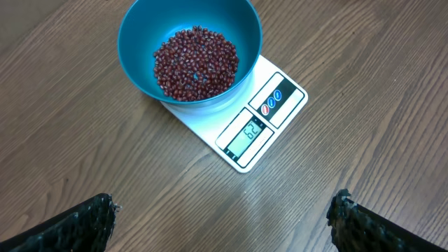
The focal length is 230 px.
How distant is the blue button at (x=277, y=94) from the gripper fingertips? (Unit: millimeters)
The fingertips are 256 millimeters from the blue button at (x=277, y=94).
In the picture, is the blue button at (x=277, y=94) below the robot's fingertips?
No.
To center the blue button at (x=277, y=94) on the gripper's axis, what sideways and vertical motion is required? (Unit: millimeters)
To center the blue button at (x=277, y=94) on the tool axis, the gripper moves 75 millimeters to the right and 30 millimeters down.
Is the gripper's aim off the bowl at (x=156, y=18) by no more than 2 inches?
No.
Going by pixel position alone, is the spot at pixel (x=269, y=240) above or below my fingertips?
In the photo, the spot at pixel (x=269, y=240) is below the fingertips.
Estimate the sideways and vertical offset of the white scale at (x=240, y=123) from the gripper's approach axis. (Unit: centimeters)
The alignment correction needed for the white scale at (x=240, y=123) in the gripper's frame is 2.1 centimeters to the right and 6.3 centimeters down.
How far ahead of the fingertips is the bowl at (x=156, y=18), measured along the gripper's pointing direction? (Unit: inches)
I'd say 10.4 inches.
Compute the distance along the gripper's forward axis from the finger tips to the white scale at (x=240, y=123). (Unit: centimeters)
Roughly 21.5 centimeters ahead of the tips.
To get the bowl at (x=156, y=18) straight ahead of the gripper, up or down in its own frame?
In the gripper frame, pointing straight at the bowl at (x=156, y=18) requires the gripper to move up.
